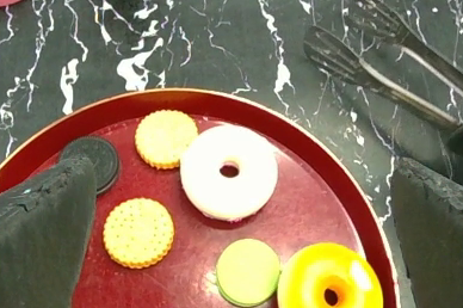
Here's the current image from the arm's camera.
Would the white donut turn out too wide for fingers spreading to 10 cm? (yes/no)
no
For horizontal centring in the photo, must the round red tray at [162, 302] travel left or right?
right
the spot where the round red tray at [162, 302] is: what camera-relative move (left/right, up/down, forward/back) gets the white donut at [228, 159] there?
left: 4.4 cm / down: 9.5 cm / back: 2.6 cm
